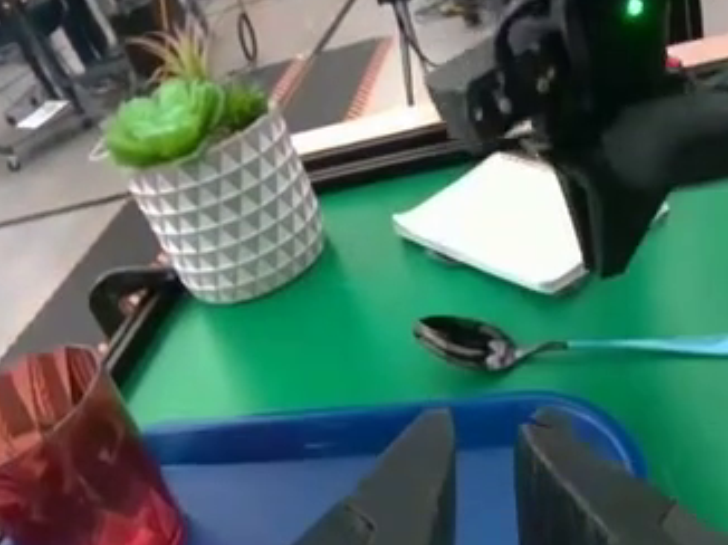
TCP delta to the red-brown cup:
left 187 millimetres, down 115 millimetres and forward 191 millimetres
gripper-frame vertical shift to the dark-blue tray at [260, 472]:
down 190 millimetres
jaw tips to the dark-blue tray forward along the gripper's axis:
295 millimetres
